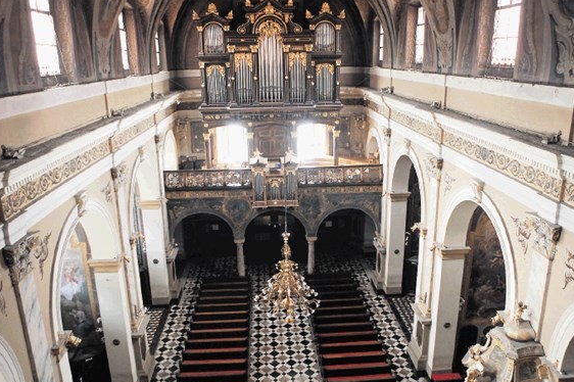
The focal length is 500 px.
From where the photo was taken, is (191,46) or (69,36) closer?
(69,36)

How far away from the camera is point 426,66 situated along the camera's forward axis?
1284cm

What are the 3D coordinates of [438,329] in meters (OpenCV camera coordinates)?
(3.89, 3.54, 12.71)

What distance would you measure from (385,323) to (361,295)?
116cm

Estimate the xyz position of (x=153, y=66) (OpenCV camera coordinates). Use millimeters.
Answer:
(-4436, -4131, 16551)

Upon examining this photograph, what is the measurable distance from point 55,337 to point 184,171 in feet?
33.0

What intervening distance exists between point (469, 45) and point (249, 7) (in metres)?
9.72

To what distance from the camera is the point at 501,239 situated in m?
9.07

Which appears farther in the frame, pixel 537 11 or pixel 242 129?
pixel 242 129

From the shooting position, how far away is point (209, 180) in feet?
59.5

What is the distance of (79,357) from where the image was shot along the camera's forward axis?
1246 cm

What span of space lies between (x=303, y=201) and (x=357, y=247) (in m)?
4.90

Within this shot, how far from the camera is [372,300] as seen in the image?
17.6 m

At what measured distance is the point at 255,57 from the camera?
60.3 ft

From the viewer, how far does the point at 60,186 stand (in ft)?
28.3

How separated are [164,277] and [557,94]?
13.7 metres

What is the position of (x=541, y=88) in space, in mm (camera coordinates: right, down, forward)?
(3924, -1581, 7610)

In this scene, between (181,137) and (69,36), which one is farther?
(181,137)

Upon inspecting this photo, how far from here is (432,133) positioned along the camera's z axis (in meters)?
12.3

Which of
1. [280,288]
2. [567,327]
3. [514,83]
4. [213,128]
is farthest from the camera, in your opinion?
[213,128]

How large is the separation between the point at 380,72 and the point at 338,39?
6.96ft

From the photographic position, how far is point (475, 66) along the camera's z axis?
10.2 m

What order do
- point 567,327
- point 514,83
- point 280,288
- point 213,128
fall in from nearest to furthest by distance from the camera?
point 567,327, point 514,83, point 280,288, point 213,128
